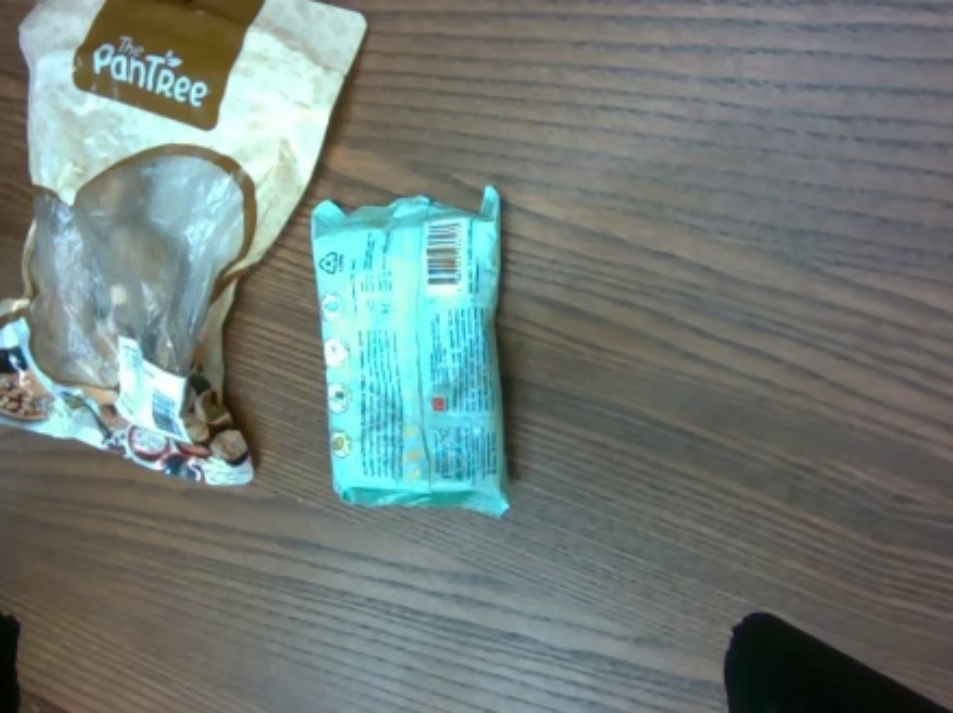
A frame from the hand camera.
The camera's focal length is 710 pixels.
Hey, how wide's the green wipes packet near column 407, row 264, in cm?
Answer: Approximately 7.0 centimeters.
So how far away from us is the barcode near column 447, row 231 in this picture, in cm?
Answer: The camera is 26.8 centimeters from the barcode near column 447, row 231.
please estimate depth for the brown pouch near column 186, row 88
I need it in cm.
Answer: Around 28.6 centimeters.
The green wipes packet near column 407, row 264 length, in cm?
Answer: 12.5 centimeters end to end.
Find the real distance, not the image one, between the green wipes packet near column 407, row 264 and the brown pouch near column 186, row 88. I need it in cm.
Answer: My estimate is 11.8 centimeters.
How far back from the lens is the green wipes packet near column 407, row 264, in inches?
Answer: Close to 10.7 inches.
